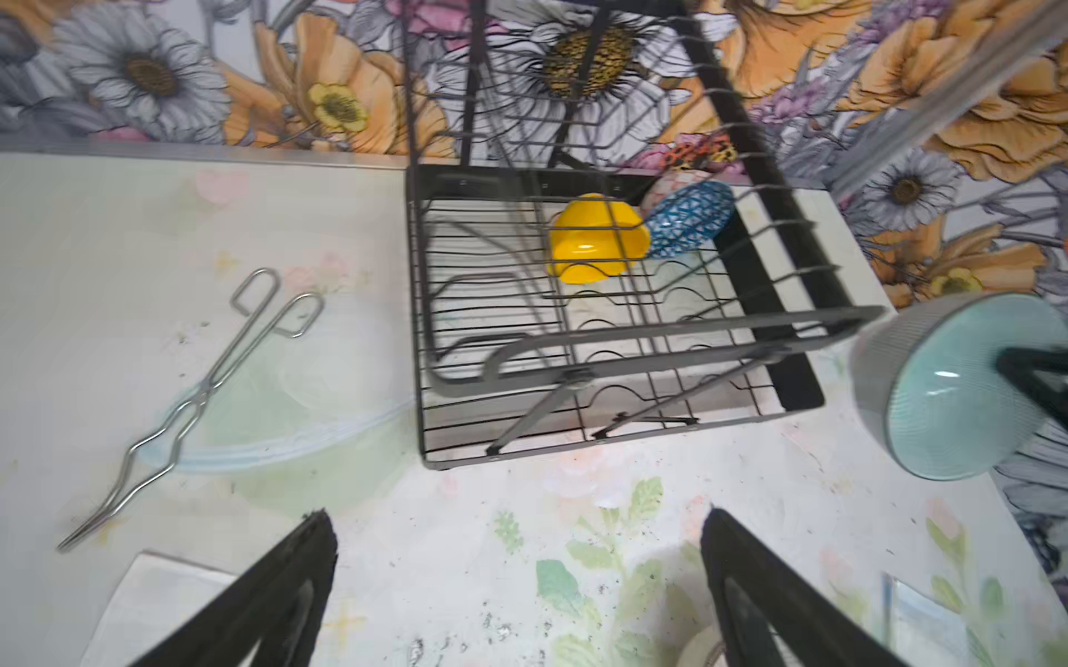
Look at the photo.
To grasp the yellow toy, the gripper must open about 4.3 inches.
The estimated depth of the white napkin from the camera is 10.5 inches.
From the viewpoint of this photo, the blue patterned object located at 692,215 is 17.9 inches away.
